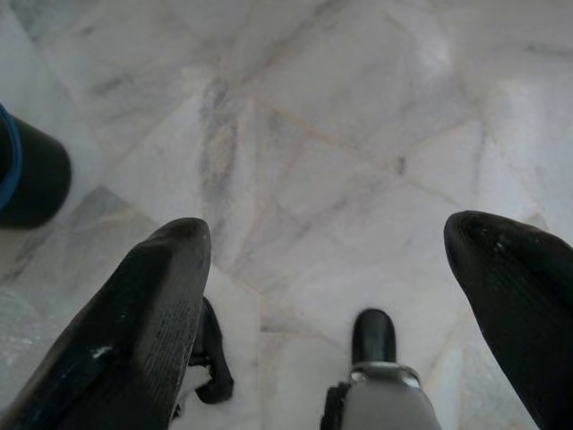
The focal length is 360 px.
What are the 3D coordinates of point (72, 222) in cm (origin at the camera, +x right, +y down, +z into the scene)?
(-46.9, 1.5, 79.4)

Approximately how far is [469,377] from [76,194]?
844mm

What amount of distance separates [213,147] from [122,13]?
450mm

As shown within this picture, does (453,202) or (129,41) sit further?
(129,41)

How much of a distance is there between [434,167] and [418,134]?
0.221 feet

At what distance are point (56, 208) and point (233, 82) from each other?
0.47 metres

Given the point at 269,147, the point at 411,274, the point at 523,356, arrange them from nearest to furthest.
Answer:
the point at 523,356
the point at 411,274
the point at 269,147

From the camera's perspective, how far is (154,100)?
2.622ft

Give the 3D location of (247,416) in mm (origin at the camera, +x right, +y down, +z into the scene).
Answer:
(-69, 351, 640)

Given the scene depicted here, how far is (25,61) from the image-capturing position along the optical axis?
0.90m

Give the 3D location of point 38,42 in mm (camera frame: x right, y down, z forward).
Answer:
(-616, -432, 901)

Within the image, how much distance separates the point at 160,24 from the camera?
2.769 feet

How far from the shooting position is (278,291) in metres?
0.66

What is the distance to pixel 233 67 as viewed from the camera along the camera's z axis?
762 millimetres

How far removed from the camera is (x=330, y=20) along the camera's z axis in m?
0.73

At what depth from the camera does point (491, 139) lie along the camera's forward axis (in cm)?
63.0

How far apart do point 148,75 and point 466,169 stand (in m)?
0.70

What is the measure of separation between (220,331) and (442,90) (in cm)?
59.9

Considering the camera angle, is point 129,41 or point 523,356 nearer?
point 523,356

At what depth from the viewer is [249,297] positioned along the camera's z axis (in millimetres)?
669

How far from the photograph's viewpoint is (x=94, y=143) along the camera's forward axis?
821 mm

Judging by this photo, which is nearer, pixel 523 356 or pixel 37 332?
pixel 523 356

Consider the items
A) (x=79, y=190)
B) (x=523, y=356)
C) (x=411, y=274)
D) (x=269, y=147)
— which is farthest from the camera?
(x=79, y=190)
